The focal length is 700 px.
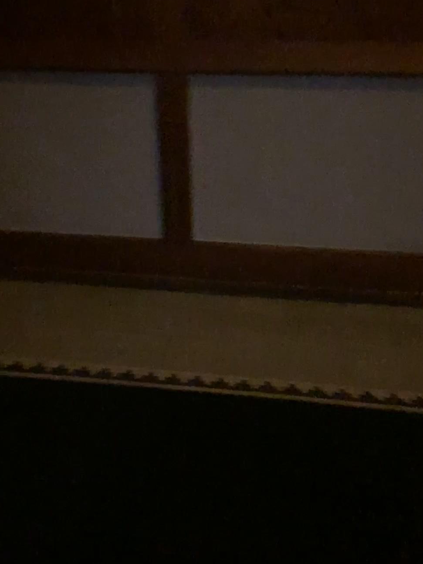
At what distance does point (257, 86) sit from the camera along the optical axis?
242cm

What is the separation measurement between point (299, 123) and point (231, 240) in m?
0.53

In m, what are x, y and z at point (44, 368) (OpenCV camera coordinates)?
(-0.57, 0.30, 2.39)

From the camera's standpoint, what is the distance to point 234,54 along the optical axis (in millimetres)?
2352

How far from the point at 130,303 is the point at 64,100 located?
81 centimetres

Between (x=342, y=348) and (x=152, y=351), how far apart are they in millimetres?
669

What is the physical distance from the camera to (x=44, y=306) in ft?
9.00

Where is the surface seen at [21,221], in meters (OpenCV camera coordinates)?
(-0.78, -0.25, 2.84)

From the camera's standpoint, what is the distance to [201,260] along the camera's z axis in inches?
109

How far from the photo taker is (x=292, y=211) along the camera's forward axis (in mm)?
2632

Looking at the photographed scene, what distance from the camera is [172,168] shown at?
102 inches

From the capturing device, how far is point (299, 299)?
2.76m

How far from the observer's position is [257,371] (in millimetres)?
2371

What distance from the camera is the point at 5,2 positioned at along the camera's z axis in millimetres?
2370

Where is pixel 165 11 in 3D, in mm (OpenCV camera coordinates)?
(-152, -896, 2309)
